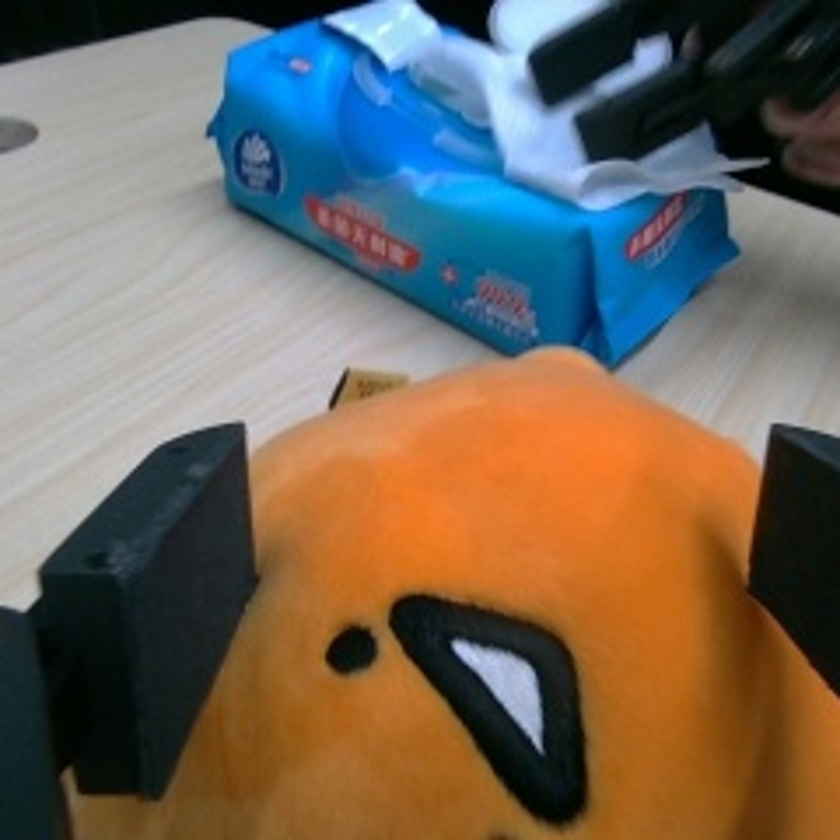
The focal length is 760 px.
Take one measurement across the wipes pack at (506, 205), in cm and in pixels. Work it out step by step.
Real span ≈ 21.6 cm
Edges: (231, 53), (684, 304)
Span in pixels = √((684 - 231)² + (304 - 53)²) = 518 px
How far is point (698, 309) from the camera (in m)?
0.330
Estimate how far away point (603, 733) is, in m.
0.097
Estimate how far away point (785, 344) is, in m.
0.317
